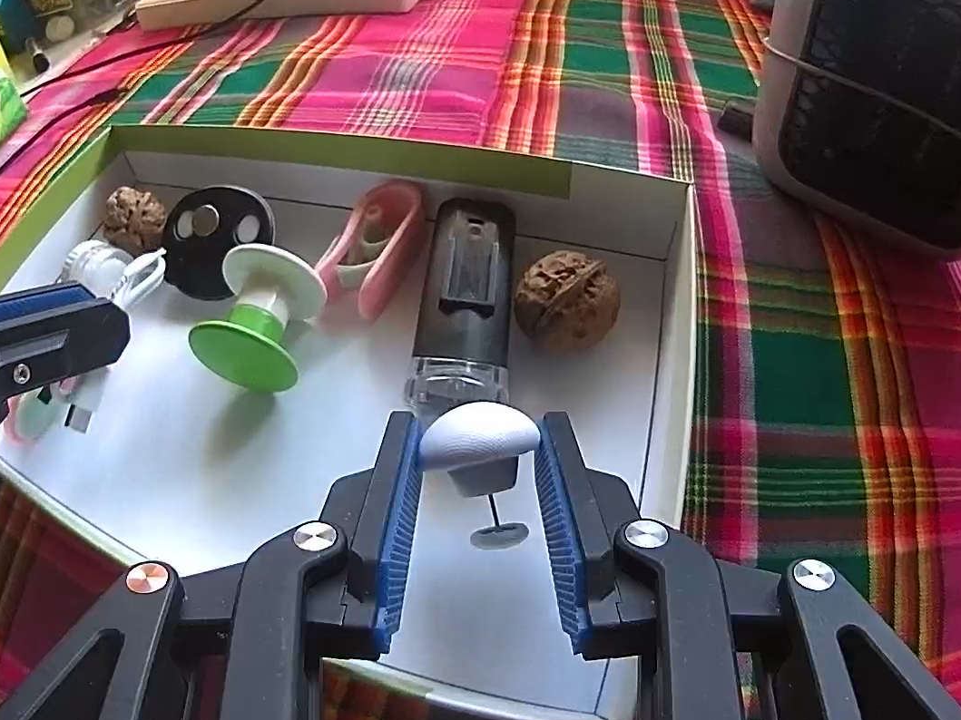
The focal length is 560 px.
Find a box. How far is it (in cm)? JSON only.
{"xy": [186, 468], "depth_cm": 14.4}
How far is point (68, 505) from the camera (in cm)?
13.3
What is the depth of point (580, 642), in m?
0.064
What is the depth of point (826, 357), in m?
0.159
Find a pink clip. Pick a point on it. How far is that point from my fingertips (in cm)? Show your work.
Where the fingertips would meet: at (477, 443), depth ≈ 12.9 cm
Pink clip: at (377, 248), depth ≈ 17.8 cm
Ahead = object depth − fingertip depth = 17.8 − 12.9 = 4.9 cm
Right of the fingertips ≈ -3.2 cm
Down from the fingertips ≈ -5.0 cm
Total distance = √(ahead² + right² + down²) = √(4.9² + (-3.2)² + (-5.0)²) = 7.7 cm
